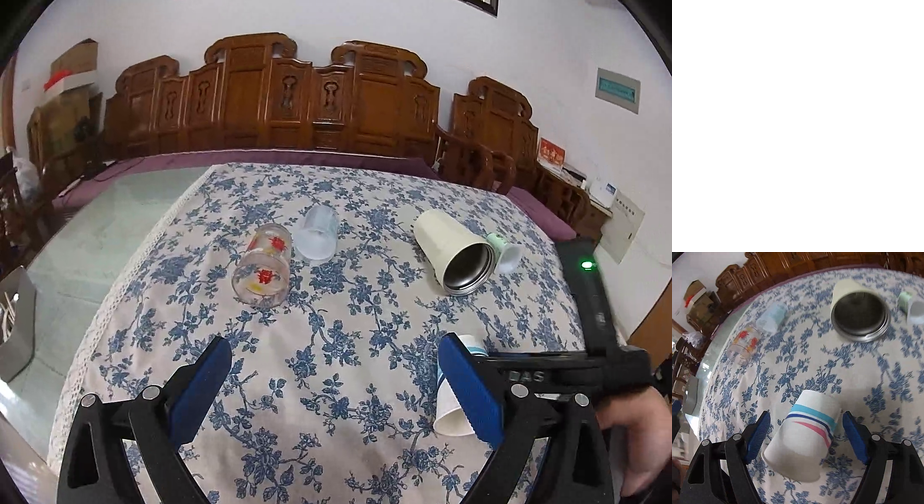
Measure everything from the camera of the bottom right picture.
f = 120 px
* **the floral tablecloth seen at (x=904, y=407) camera range (millimetres):** 105
* **distant one of point (x=794, y=469), point (x=872, y=467):** point (x=794, y=469)
* **point (x=791, y=355) depth beyond the white paper cup seen at (x=807, y=434) (millimetres):** 133
